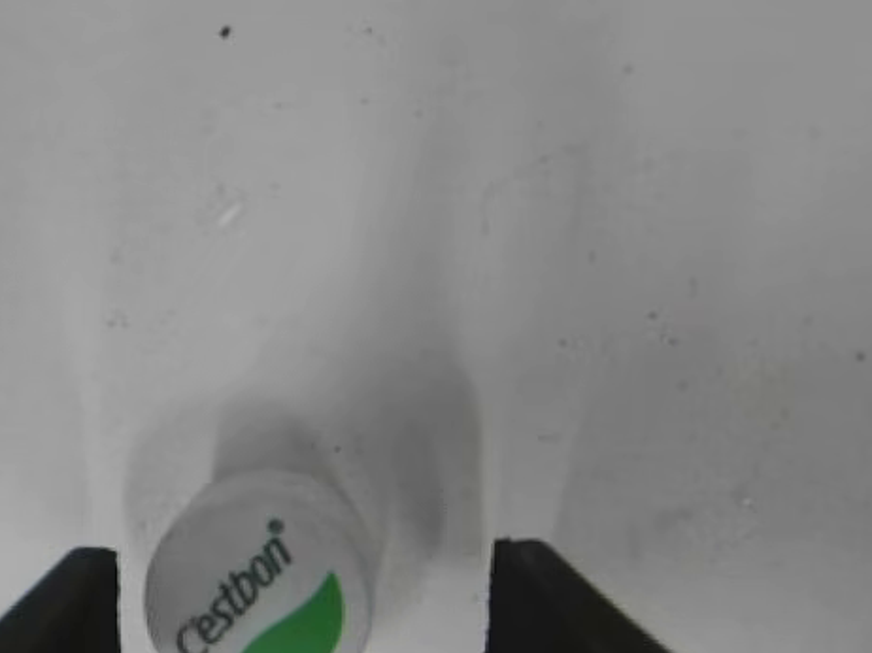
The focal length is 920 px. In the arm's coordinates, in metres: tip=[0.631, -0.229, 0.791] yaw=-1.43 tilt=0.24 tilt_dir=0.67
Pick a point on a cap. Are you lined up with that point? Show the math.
Cap: at (257, 616)
Going straight down, the gripper lands at: (307, 612)
Error right in the image ~ -0.006 m
Error up in the image ~ 0.000 m
Image right, in the arm's axes = (cos(yaw), sin(yaw)) = (cos(-1.43), sin(-1.43)) = (0.140, -0.990)
Image up, in the arm's axes = (-sin(yaw), cos(yaw)) = (0.990, 0.140)
Move = error right * image right + error up * image up = -0.006 * (0.140, -0.990) + 0.000 * (0.990, 0.140) = (-0.001, 0.006) m
New position = tip + move = (0.631, -0.229) + (-0.001, 0.006) = (0.630, -0.223) m
Length of the move = sqrt((-0.001)**2 + 0.006**2) = 0.006 m
Lined up (within 0.02 m)? 0.006 < 0.02, so yes
